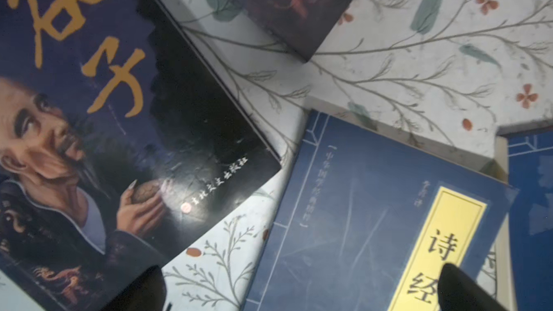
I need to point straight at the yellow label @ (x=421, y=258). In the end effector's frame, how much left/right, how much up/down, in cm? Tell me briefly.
Go 7.5cm right and 5.9cm down.
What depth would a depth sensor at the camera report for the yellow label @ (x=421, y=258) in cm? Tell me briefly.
I'd estimate 17.0cm.
